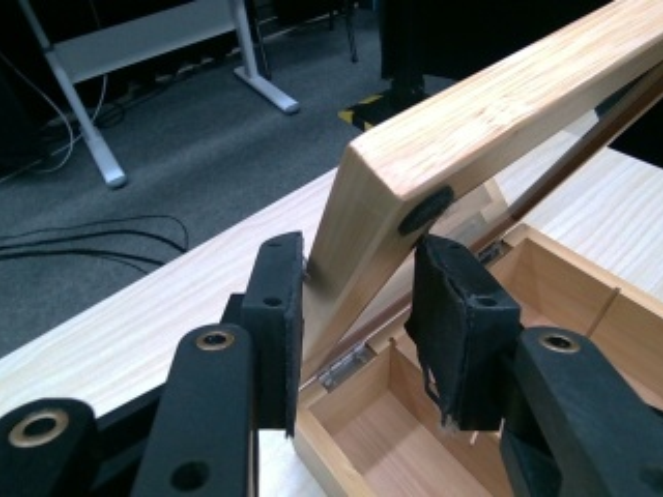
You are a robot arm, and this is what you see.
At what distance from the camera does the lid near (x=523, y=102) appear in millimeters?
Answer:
76 millimeters
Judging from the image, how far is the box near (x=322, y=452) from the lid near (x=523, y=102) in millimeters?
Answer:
213 millimeters
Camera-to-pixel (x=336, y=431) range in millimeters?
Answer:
314 millimeters
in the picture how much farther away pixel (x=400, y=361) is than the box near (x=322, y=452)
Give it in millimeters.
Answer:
54 millimeters
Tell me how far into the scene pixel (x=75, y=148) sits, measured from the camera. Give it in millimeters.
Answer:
1886 millimeters
